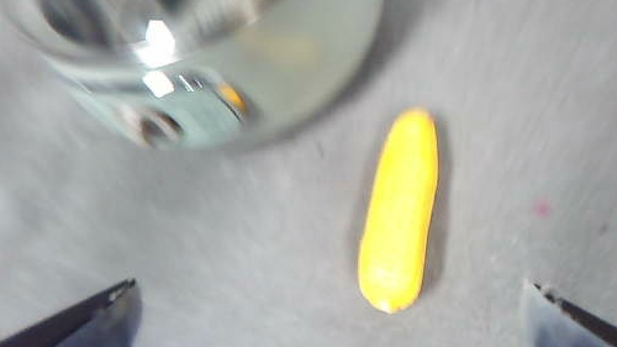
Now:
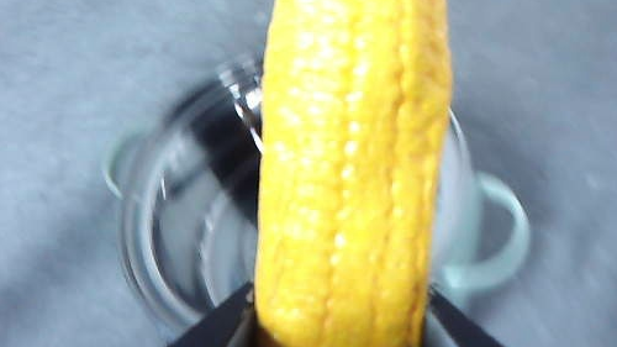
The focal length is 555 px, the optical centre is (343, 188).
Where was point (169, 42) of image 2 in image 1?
out of view
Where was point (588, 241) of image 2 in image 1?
out of view
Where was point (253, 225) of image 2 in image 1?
[157, 3]
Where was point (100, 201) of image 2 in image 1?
[3, 29]
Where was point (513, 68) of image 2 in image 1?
out of view
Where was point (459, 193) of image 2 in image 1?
out of view
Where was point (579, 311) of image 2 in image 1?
[495, 16]
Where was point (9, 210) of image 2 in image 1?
out of view
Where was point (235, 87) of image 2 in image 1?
out of view
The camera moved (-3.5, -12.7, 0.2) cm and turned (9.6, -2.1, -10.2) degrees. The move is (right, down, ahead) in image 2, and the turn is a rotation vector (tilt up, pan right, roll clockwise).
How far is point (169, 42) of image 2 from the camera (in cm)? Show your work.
Same point in image 1: out of view, so can't triangulate
Estimated depth ≈ 67.7 cm
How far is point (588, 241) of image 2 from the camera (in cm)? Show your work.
Same point in image 1: out of view, so can't triangulate
Estimated depth ≈ 44.6 cm
